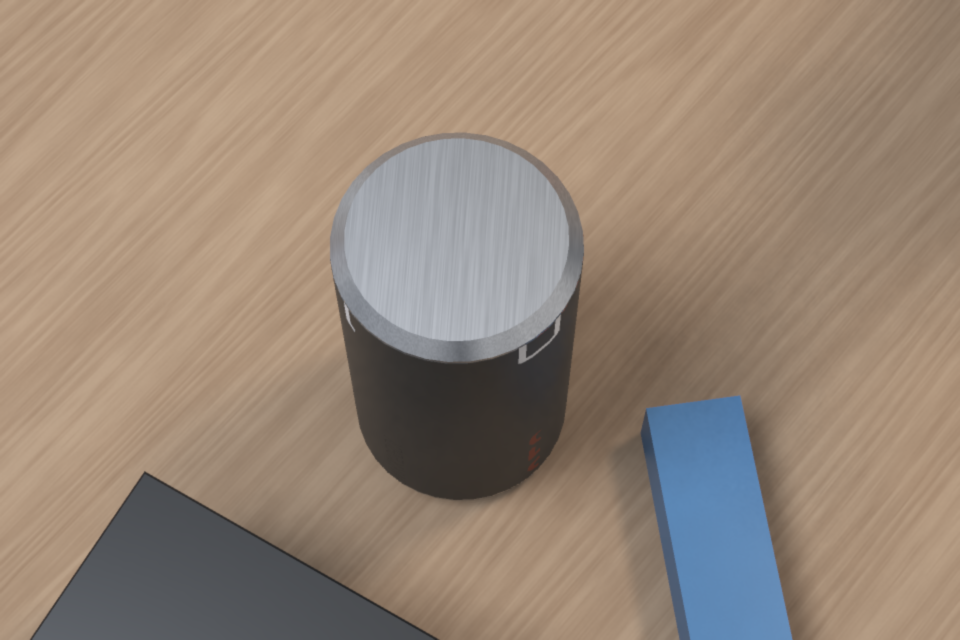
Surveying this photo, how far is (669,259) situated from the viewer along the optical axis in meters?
0.61

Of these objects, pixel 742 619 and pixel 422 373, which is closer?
pixel 422 373

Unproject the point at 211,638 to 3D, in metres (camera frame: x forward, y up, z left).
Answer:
(0.486, -0.083, 0.070)

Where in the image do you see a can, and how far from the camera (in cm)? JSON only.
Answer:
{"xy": [458, 310], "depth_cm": 47.2}

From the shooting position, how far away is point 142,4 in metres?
0.65

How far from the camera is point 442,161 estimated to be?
488mm

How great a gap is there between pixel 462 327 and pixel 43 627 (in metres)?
0.14

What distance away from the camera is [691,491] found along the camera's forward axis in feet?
1.83

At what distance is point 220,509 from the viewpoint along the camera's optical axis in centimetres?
57.8

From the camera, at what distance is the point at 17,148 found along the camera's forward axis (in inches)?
24.75

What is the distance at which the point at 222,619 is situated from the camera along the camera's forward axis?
48.8 cm

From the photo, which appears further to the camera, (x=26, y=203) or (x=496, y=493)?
(x=26, y=203)

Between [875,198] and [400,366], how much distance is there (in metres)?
0.21

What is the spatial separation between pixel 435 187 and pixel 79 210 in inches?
7.12

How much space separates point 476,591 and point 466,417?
3.25 inches

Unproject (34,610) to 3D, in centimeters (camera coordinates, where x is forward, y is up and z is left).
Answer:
(56.6, -8.8, 13.5)

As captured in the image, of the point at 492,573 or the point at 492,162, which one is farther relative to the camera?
the point at 492,573

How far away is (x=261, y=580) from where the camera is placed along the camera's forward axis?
49.2 centimetres
